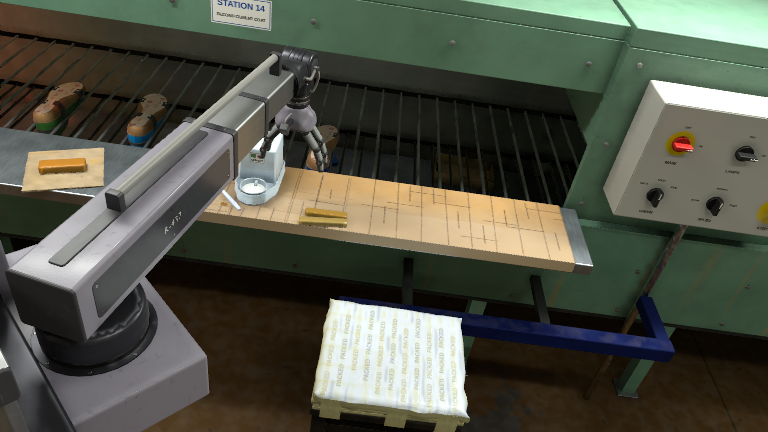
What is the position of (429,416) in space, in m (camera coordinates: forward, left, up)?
(1.418, -0.105, -0.465)

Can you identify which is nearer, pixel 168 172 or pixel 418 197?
pixel 168 172

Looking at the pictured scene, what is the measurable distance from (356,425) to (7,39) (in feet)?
6.63

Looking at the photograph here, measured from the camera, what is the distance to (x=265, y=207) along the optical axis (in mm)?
1585

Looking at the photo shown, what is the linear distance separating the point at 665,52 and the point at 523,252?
596mm

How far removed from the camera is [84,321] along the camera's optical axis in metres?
0.74

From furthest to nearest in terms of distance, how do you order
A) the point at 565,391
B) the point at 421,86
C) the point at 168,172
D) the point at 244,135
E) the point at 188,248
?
the point at 421,86 → the point at 565,391 → the point at 188,248 → the point at 244,135 → the point at 168,172

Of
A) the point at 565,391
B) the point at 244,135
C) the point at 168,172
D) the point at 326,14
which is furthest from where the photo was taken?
the point at 565,391

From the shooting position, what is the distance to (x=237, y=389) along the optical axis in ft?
6.74

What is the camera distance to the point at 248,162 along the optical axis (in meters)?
1.59

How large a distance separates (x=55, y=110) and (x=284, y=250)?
822 mm

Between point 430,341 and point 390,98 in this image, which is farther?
point 390,98

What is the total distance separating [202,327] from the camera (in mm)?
2239

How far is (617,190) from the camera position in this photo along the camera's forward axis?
5.342ft

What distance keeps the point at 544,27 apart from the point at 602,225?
622 millimetres

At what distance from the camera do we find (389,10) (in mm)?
1494

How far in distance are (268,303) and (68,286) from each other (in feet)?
5.53

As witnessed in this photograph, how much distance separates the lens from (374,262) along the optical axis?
1.91m

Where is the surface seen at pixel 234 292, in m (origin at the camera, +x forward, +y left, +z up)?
(2.394, 0.585, -0.299)

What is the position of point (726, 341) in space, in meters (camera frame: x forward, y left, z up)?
(2.555, -1.430, -0.524)

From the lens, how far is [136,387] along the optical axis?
0.80 m

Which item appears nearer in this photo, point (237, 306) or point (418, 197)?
point (418, 197)

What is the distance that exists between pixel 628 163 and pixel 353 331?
2.726 ft
